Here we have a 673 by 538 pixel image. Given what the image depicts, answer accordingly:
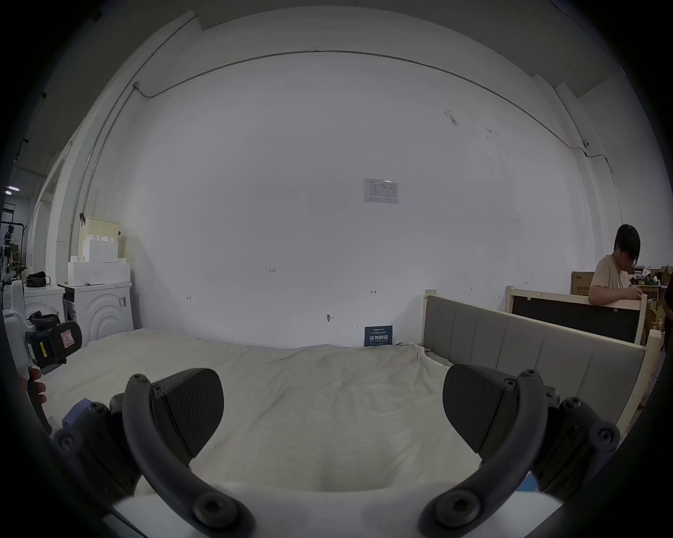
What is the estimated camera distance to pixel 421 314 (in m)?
1.197

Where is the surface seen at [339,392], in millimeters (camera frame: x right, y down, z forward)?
(8, 453, 645)

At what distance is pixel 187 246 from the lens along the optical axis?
1132mm

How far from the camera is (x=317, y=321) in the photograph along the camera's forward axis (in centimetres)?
116.8

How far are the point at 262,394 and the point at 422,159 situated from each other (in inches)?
64.33

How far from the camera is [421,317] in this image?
1.197 m

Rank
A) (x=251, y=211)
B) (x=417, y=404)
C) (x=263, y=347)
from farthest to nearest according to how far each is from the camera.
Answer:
(x=251, y=211) > (x=263, y=347) > (x=417, y=404)

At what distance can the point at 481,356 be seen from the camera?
554mm

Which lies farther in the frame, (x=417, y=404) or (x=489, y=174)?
(x=489, y=174)

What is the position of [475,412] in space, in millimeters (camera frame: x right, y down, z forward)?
(56, 58, 54)

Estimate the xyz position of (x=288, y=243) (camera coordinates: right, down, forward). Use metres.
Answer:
(-0.290, -0.158, 1.165)

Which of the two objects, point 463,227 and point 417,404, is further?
point 463,227

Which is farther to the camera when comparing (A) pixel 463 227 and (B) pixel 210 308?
(A) pixel 463 227

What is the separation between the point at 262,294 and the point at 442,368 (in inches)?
41.10

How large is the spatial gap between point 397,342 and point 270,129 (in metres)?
1.720

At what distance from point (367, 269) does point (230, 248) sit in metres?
0.876

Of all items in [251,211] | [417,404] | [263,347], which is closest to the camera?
[417,404]

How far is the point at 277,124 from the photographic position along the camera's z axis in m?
1.155

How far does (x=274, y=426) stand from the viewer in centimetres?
44.1

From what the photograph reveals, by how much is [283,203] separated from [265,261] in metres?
0.375

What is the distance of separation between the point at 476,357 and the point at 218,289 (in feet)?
4.663

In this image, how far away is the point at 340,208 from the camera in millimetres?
1179

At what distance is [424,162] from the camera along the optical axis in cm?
120.2
